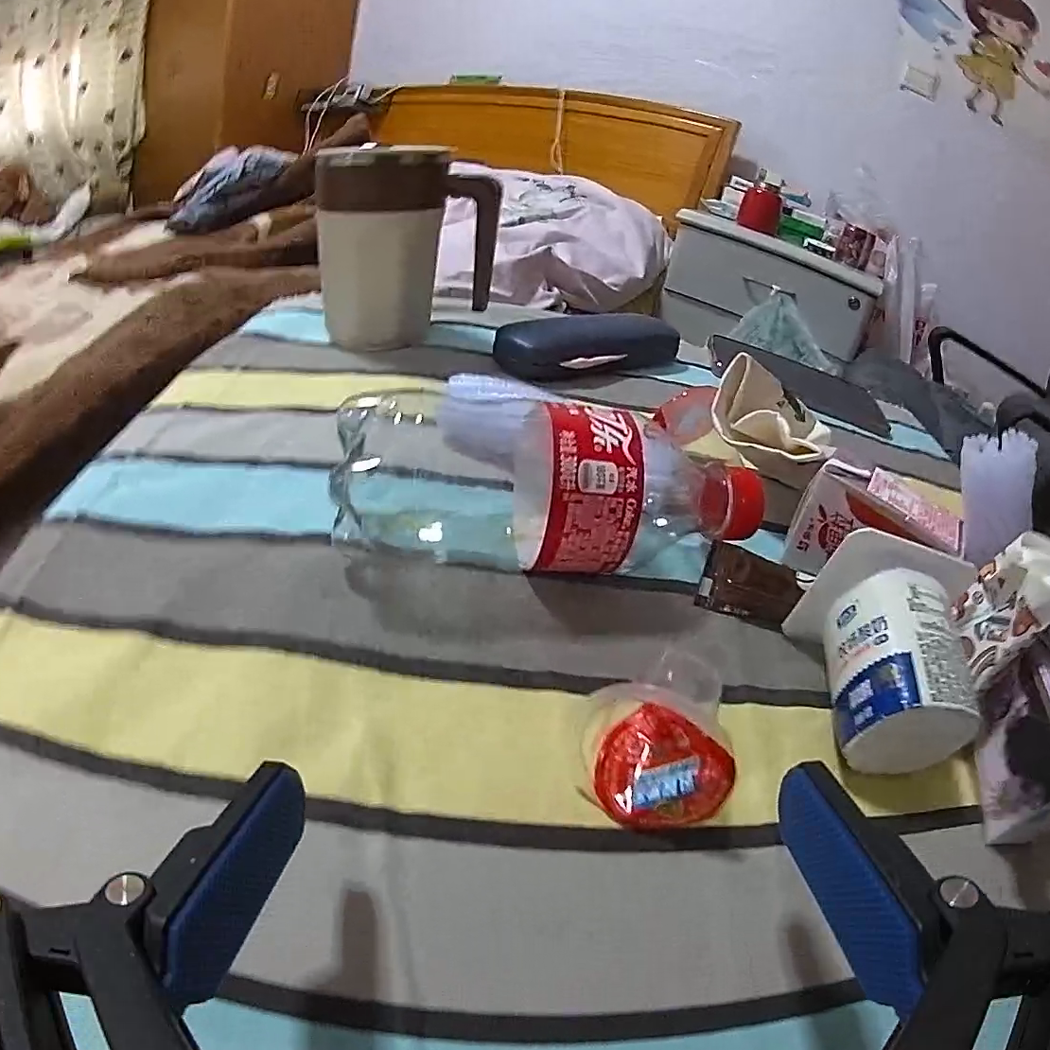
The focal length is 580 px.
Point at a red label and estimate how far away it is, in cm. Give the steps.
Pixel: (597, 445)
Edges: (582, 573), (598, 407)
Size in pixels = √((598 − 582)² + (573 − 407)²) = 167 px
Actual size ≈ 5.6 cm
Depth = focal length × actual size ÷ size in pixels = 580 × 5.6 ÷ 167 = 19.4 cm
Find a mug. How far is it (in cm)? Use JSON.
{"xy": [382, 198], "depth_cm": 27.0}
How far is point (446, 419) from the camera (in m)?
0.178
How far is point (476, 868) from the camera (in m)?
0.133
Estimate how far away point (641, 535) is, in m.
0.190
